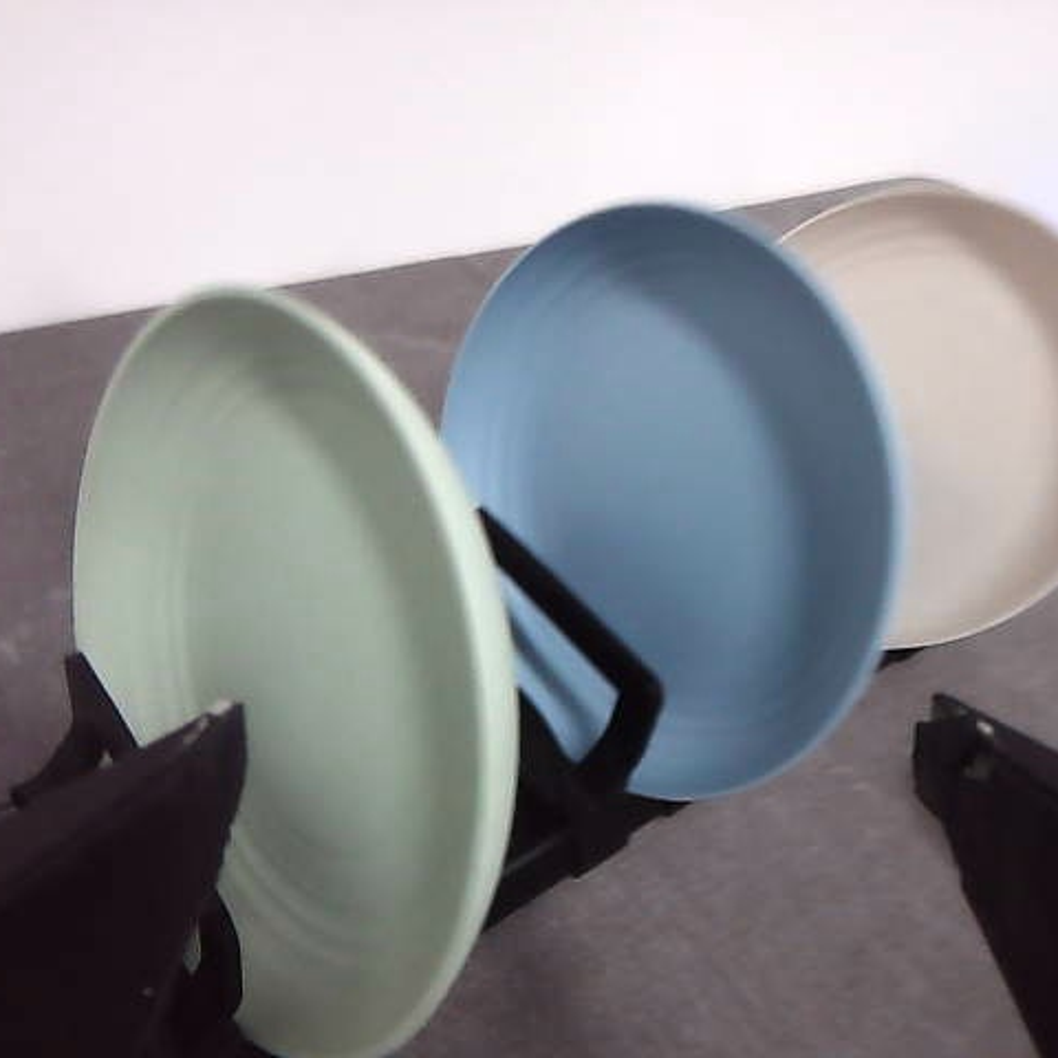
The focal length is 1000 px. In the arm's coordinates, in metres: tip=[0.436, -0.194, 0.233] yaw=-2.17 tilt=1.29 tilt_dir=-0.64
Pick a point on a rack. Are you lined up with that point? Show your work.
Rack: pixel (589, 765)
Going straight down, the gripper lands: below the picture
Offset right in the picture ≈ 0.024 m
Offset up in the picture ≈ 0.144 m
Picture right, in the arm's axes = (cos(yaw), sin(yaw)) = (cos(-2.17), sin(-2.17)) = (-0.564, -0.826)
Picture up, in the arm's axes = (-sin(yaw), cos(yaw)) = (0.826, -0.564)
Move = offset right × picture right + offset up × picture up = 0.024 × (-0.564, -0.826) + 0.144 × (0.826, -0.564) = (0.105, -0.101) m
New position = tip + move = (0.436, -0.194) + (0.105, -0.101) = (0.541, -0.295) m
Distance to move = √(0.105² + (-0.101)²) = 0.146 m
Lined up (within 0.02 m)? 0.146 ≥ 0.02, so no
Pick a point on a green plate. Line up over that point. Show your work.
Green plate: pixel (287, 640)
Going straight down, the gripper lands: below the picture
Offset right in the picture ≈ -0.073 m
Offset up in the picture ≈ 0.123 m
Picture right, in the arm's axes = (cos(yaw), sin(yaw)) = (cos(-2.17), sin(-2.17)) = (-0.564, -0.826)
Picture up, in the arm's axes = (-sin(yaw), cos(yaw)) = (0.826, -0.564)
Move = offset right × picture right + offset up × picture up = -0.073 × (-0.564, -0.826) + 0.123 × (0.826, -0.564) = (0.143, -0.009) m
New position = tip + move = (0.436, -0.194) + (0.143, -0.009) = (0.579, -0.203) m
Distance to move = √(0.143² + (-0.009)²) = 0.143 m
Lined up before moving (within 0.02 m)? 0.143 ≥ 0.02, so no
